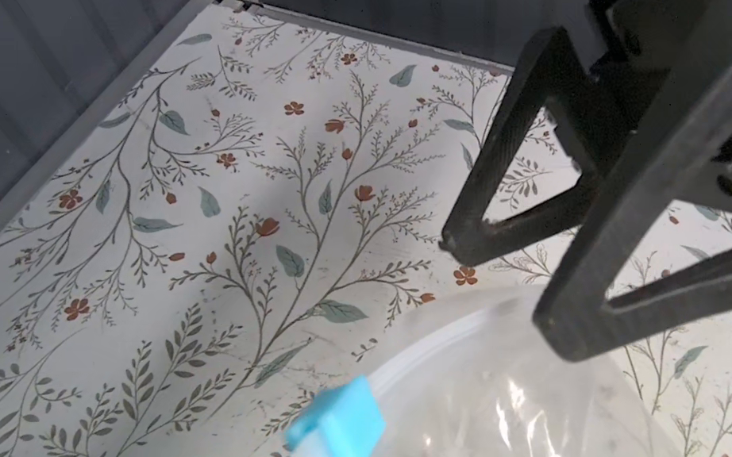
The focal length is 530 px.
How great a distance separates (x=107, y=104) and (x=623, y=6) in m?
0.495

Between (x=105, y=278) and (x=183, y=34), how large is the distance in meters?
0.247

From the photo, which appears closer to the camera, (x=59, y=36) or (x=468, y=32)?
(x=59, y=36)

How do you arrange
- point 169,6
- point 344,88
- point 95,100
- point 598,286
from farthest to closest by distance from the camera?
point 169,6, point 95,100, point 344,88, point 598,286

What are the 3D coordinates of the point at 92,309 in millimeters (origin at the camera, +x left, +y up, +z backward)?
(172, -53, -405)

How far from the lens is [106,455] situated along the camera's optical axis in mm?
344

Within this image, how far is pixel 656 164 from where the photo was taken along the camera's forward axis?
3.82 inches

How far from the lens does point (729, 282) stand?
0.340 feet

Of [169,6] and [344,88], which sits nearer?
[344,88]

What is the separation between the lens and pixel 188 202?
449mm

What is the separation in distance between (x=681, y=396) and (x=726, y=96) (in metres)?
0.279

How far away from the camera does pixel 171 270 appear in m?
0.415

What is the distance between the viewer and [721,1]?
0.320 feet

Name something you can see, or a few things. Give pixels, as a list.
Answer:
- light-blue slider [342, 426]
- zipper [421, 349]

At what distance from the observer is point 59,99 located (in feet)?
1.737

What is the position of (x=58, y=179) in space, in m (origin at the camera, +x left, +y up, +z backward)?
(0.219, 0.030, -0.476)

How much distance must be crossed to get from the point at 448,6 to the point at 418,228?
0.855 ft

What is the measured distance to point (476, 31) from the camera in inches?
22.09
